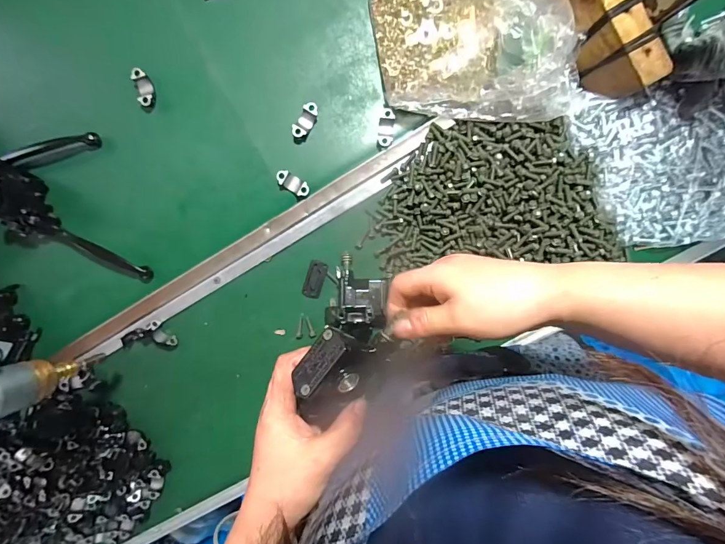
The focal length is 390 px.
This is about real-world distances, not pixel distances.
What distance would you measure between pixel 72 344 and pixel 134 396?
11.0 centimetres

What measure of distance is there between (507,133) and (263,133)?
29.0 cm

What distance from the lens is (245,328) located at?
1.724ft

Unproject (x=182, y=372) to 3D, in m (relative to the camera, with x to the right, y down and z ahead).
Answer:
(-0.256, 0.141, 0.542)

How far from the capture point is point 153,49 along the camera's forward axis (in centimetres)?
47.4

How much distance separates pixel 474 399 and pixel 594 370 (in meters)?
0.281

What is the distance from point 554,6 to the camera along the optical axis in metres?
0.364

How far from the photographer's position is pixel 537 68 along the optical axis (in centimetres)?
38.1

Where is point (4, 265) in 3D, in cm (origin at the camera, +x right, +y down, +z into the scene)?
(-49.8, -0.9, 52.2)

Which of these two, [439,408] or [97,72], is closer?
[439,408]

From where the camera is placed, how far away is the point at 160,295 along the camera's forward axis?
1.687 feet

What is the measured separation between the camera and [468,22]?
1.404ft

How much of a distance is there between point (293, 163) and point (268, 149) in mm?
35

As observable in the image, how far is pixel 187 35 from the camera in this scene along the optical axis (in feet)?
1.539

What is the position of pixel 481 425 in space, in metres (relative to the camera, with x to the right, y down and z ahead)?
(0.056, 0.073, 0.186)

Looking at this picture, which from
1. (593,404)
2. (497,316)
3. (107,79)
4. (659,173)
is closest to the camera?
(593,404)

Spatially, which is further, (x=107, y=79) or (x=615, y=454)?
(x=107, y=79)

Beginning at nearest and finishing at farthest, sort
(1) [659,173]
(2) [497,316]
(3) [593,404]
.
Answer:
(3) [593,404]
(2) [497,316]
(1) [659,173]

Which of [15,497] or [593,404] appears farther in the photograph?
[15,497]

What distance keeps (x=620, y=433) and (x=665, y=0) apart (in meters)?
0.383

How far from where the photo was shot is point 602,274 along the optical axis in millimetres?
249

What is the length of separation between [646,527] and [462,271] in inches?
6.43

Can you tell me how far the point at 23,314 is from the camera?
524 mm
